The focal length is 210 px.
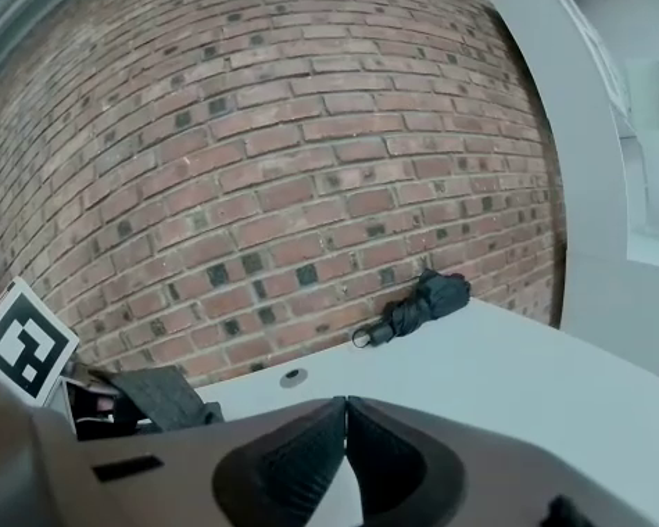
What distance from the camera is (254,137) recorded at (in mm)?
403

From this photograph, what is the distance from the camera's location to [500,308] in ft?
1.226

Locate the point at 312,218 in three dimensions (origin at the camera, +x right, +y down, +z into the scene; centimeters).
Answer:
(-3.5, -9.4, 43.8)

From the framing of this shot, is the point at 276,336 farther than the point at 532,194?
No

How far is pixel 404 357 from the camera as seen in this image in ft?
1.100

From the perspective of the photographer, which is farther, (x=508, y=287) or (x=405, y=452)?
(x=508, y=287)

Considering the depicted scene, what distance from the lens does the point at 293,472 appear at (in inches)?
2.10

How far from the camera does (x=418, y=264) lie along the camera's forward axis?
487mm

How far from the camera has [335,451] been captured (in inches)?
3.11

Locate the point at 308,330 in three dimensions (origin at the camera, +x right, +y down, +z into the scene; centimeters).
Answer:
(-4.9, 15.2, 45.8)

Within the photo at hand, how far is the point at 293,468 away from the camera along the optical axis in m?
0.054

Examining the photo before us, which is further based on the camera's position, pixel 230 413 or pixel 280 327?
pixel 280 327

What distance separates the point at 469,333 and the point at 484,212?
376 mm

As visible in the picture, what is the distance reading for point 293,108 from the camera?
0.409 m

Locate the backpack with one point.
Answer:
(156, 395)

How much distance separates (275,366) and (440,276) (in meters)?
0.421

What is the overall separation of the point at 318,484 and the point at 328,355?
1.199ft

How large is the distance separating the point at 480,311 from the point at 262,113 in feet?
2.091
